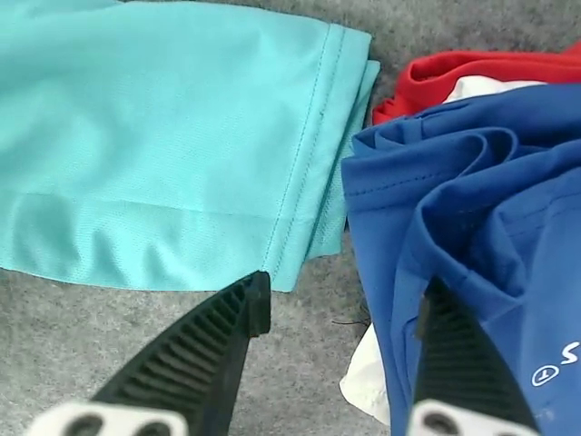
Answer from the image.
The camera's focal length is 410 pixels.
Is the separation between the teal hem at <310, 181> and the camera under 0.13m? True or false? False
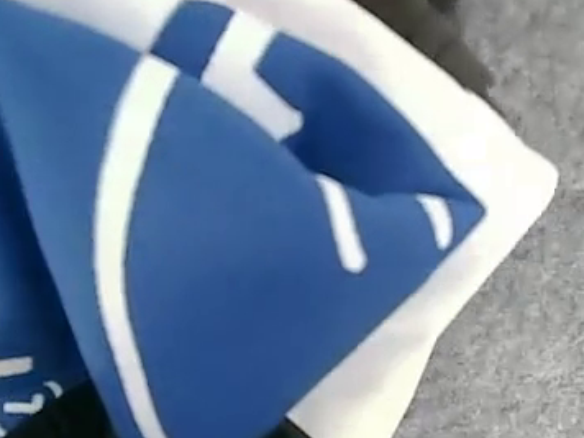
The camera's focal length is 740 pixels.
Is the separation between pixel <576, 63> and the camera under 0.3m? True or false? True
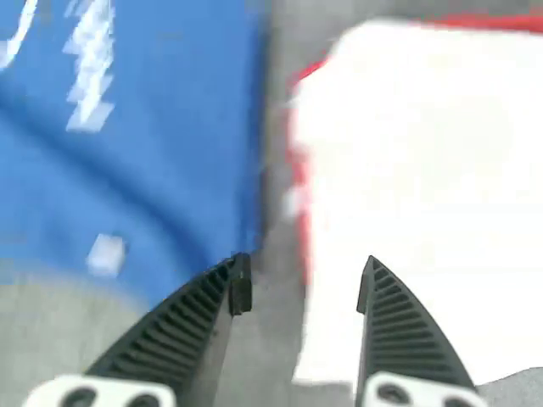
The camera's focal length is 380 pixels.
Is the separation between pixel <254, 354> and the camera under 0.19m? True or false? False
